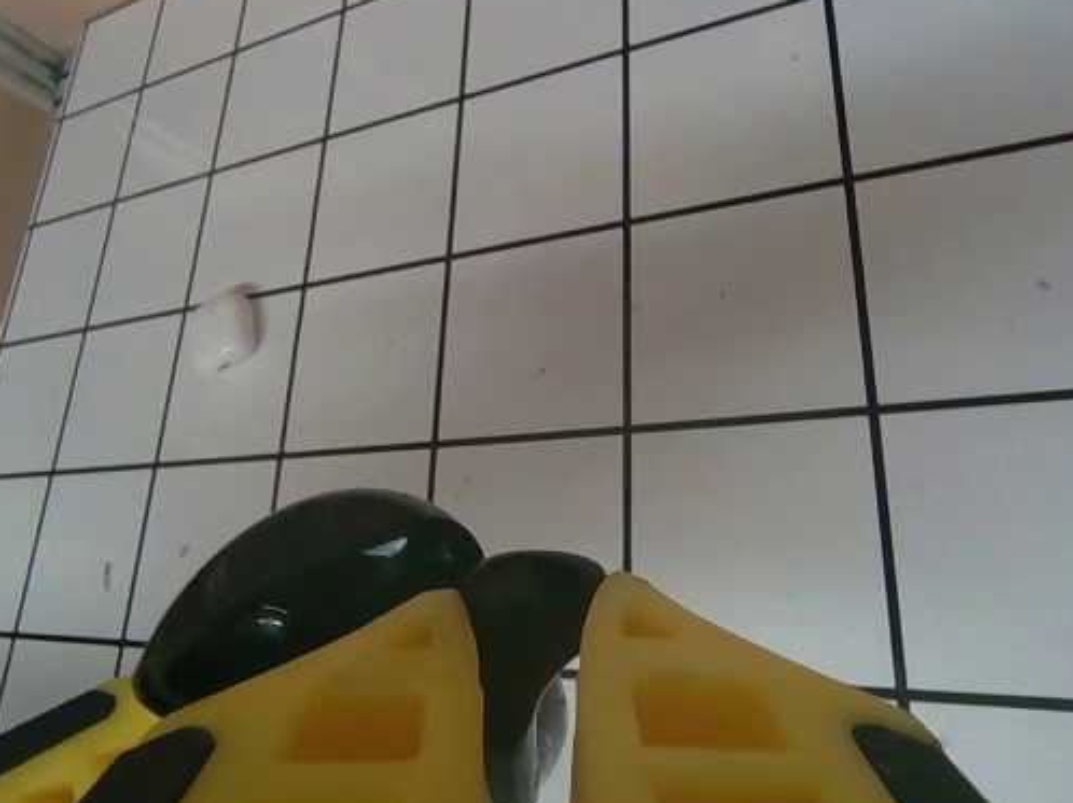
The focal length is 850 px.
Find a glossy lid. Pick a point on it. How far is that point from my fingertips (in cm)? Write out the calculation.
Where the fingertips would meet: at (528, 639), depth ≈ 9.3 cm
Glossy lid: at (307, 597), depth ≈ 10.8 cm
Forward = object depth − fingertip depth = 10.8 − 9.3 = 1.5 cm
Right of the fingertips ≈ -2.8 cm
Down from the fingertips ≈ 0.0 cm
Distance = √(forward² + right² + down²) = √(1.5² + (-2.8)² + 0.0²) = 3.2 cm
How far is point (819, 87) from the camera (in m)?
0.378
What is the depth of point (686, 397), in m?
0.361
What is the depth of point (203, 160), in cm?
58.7
